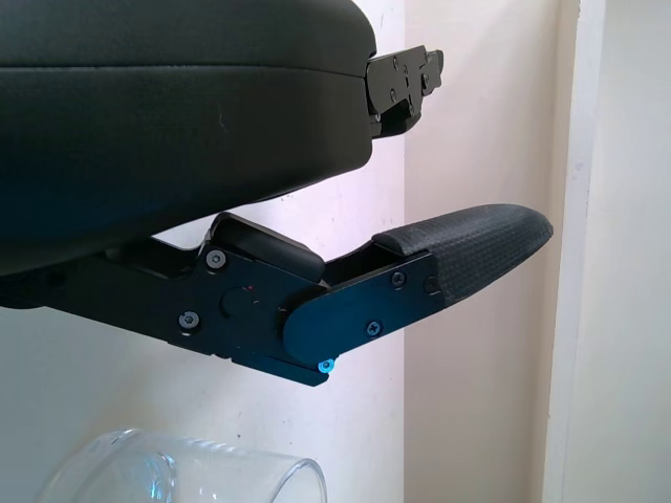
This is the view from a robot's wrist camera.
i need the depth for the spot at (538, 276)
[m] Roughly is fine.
0.57 m.
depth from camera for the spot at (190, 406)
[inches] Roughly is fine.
8 in.
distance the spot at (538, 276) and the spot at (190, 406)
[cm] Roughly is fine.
52 cm.
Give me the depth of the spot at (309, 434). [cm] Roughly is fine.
30 cm.
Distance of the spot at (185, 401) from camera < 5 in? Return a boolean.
False
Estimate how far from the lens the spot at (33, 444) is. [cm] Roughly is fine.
13 cm.
